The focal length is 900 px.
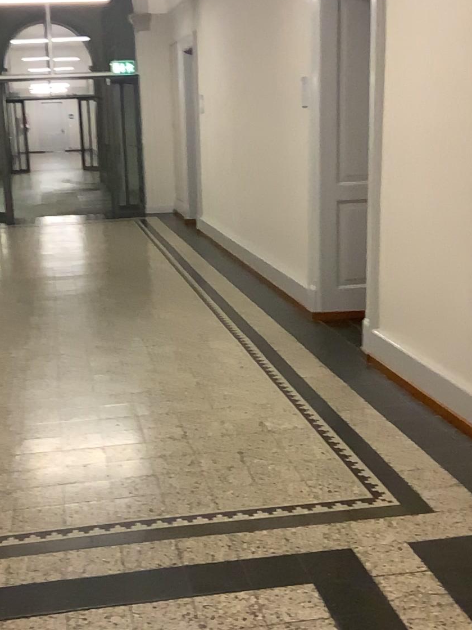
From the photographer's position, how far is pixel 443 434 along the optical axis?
13.8 ft

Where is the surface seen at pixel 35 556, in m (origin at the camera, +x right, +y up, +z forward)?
(-0.71, -0.86, 3.14)

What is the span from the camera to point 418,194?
4.58 meters

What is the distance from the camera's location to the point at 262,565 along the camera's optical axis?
308 cm

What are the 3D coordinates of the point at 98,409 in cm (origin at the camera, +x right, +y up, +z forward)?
(-71, -49, 458)

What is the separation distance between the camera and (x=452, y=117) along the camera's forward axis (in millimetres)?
4178

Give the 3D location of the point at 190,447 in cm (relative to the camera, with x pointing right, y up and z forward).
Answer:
(-21, -60, 408)

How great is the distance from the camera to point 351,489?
3649mm

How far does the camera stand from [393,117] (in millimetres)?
4770

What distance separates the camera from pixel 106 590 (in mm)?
2918

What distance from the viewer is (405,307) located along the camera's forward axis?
4793 millimetres

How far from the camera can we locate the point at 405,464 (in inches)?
153
